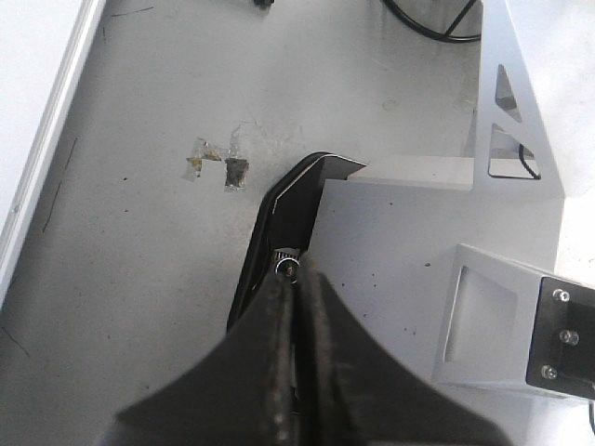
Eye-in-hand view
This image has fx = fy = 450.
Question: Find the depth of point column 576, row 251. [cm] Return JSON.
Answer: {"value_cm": 42.8}

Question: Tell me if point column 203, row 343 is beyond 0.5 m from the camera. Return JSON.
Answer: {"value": true}

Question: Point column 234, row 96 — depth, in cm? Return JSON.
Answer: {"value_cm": 101.7}

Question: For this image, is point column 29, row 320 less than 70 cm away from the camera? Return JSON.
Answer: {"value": false}

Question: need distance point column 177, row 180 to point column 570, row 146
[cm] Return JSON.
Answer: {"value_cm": 74.6}

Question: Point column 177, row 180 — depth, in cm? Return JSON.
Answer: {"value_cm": 96.3}

